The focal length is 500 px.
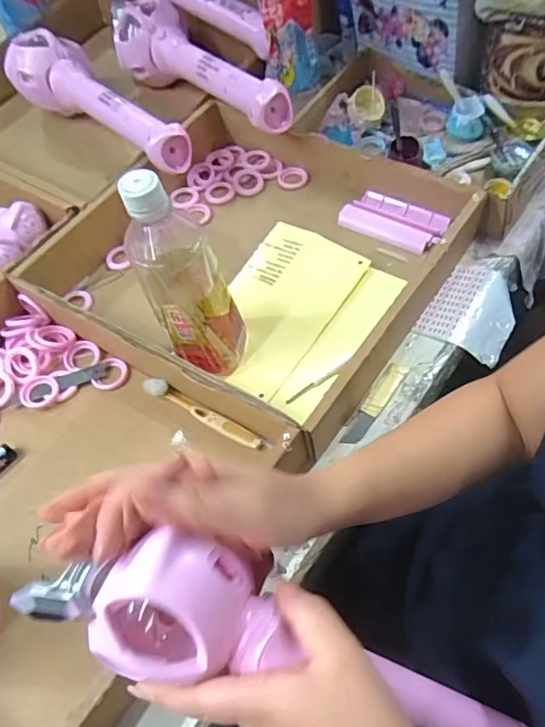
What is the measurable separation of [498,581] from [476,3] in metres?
0.633

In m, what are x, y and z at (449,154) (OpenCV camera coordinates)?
(0.230, -0.240, 0.687)

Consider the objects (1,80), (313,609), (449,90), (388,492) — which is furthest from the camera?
(1,80)

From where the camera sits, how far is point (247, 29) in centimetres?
79.0

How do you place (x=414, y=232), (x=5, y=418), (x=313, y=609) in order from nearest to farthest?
(x=313, y=609), (x=5, y=418), (x=414, y=232)

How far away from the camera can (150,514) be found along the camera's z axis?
0.793ft

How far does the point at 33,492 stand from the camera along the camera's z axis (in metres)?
0.488

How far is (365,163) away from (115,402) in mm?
395

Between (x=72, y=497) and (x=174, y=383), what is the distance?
10.65 inches

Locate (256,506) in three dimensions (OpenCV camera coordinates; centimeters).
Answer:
(-0.7, 7.9, 25.3)

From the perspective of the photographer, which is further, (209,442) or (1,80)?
(1,80)

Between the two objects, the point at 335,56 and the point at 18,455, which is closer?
the point at 18,455

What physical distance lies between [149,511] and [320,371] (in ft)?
0.981

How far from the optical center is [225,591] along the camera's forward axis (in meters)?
0.244

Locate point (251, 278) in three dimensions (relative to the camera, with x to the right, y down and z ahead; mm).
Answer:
(-16, -75, 600)

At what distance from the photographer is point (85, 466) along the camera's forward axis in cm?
49.9

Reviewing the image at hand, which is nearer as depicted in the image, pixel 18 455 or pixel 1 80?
pixel 18 455

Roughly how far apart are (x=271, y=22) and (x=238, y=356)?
1.324 feet

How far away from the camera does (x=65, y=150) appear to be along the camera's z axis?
80.4 centimetres

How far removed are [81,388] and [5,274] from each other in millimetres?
145

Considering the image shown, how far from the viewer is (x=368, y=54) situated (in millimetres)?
776

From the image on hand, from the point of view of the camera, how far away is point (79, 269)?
655mm

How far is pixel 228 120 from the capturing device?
762mm
